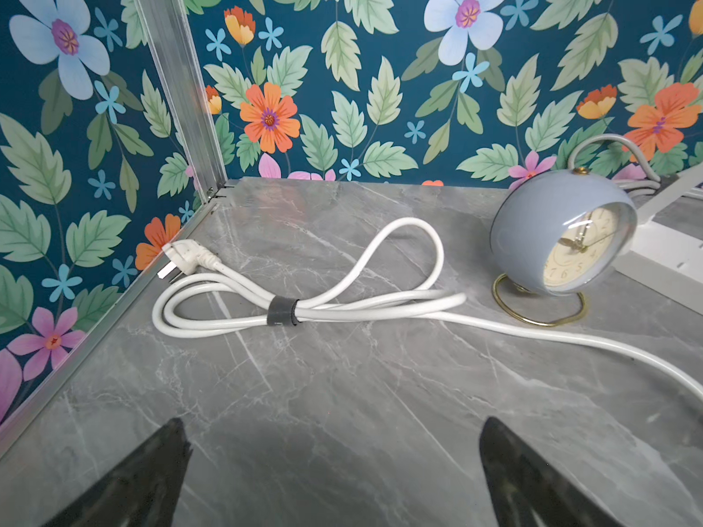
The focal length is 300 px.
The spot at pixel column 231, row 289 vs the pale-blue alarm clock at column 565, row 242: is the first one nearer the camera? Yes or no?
no
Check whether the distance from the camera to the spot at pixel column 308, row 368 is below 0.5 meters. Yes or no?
yes
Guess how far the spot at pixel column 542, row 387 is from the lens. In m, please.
0.207 meters
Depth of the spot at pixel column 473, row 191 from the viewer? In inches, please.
16.8 inches
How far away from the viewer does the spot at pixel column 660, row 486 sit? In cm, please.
16.7 centimeters
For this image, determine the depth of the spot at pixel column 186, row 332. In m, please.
0.234 meters
